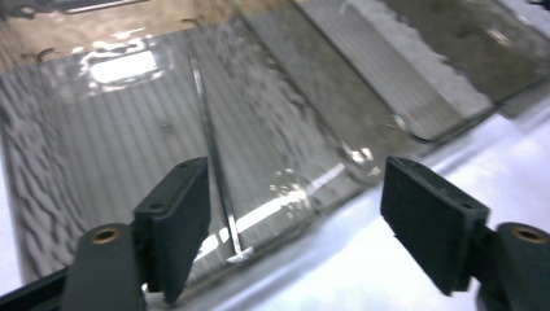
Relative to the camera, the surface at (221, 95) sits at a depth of 26 cm.
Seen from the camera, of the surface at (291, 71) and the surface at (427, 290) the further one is the surface at (291, 71).
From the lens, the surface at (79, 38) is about 26 cm away.
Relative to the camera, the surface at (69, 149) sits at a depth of 21 cm.
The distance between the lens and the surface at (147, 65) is 26 cm.
